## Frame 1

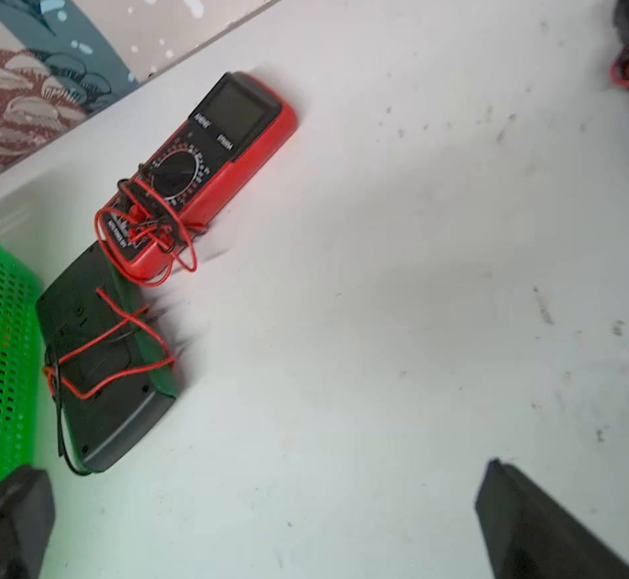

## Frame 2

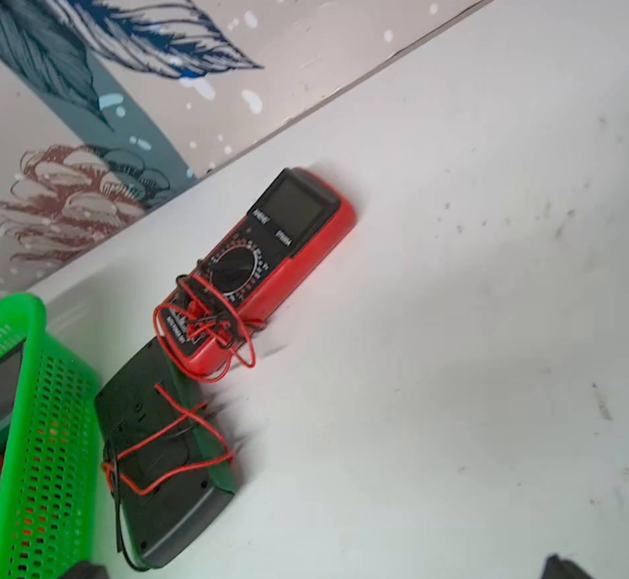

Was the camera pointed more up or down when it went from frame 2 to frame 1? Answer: down
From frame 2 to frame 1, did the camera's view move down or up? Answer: down
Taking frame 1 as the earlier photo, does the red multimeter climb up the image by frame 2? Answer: no
